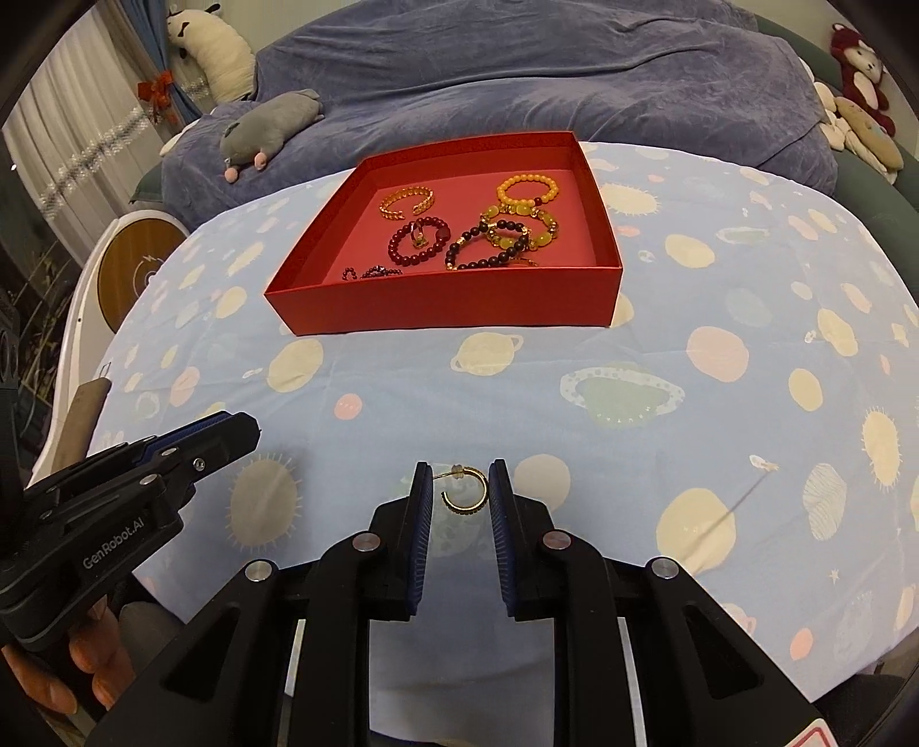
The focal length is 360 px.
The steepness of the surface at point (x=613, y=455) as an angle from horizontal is 0°.
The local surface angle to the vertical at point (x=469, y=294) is 0°.
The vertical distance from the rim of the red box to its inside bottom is 2 inches.
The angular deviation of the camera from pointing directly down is 36°.
